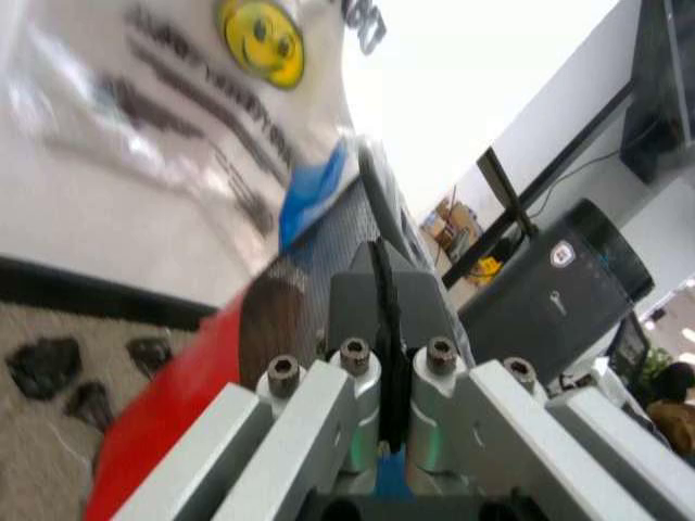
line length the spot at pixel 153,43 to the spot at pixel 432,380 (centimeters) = 35.1
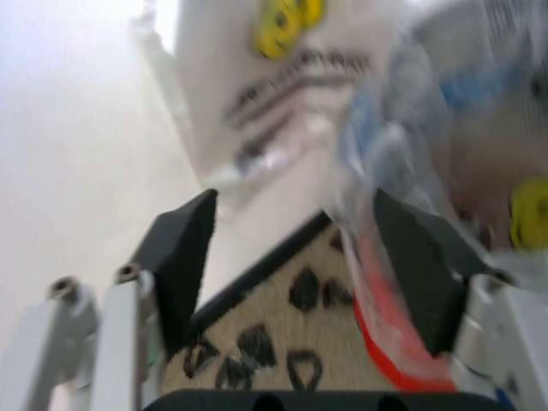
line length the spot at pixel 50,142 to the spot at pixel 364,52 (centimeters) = 34.8
